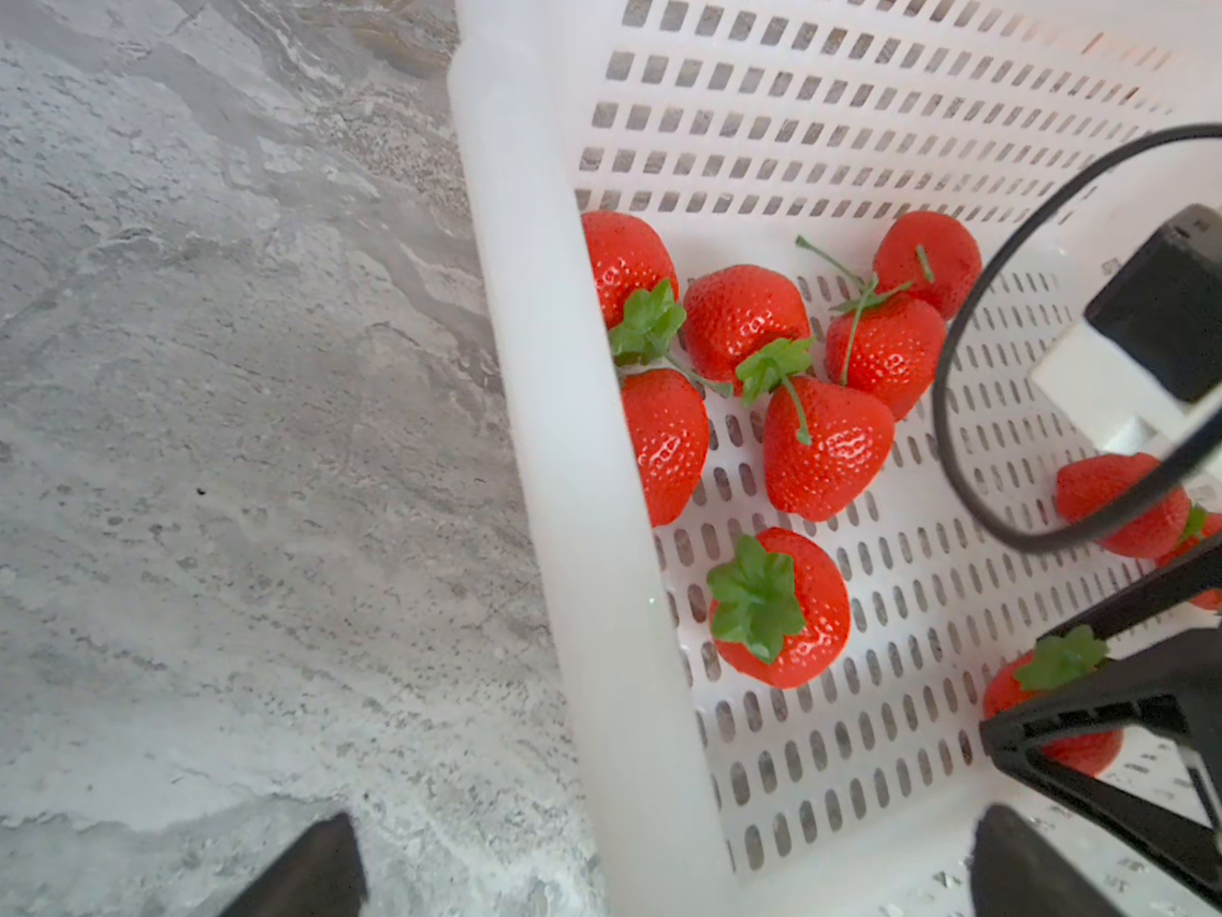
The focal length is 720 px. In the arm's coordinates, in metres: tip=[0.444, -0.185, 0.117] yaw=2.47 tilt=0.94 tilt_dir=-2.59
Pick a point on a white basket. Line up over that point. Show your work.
White basket: pixel (764, 53)
Where the gripper would land: (664, 841)
Gap right in the picture: about 0.040 m
Gap up in the picture: about 0.173 m
Picture right, in the arm's axes = (cos(yaw), sin(yaw)) = (cos(2.47), sin(2.47)) = (-0.783, 0.622)
Picture up, in the arm's axes = (-sin(yaw), cos(yaw)) = (-0.622, -0.783)
Move = gap right * picture right + gap up * picture up = 0.040 * (-0.783, 0.622) + 0.173 * (-0.622, -0.783) = (-0.139, -0.111) m
New position = tip + move = (0.444, -0.185) + (-0.139, -0.111) = (0.305, -0.296) m
Length of the move = sqrt((-0.139)^2 + (-0.111)^2) = 0.178 m
Already lined up (within 0.02 m)? 0.178 >= 0.02, so no
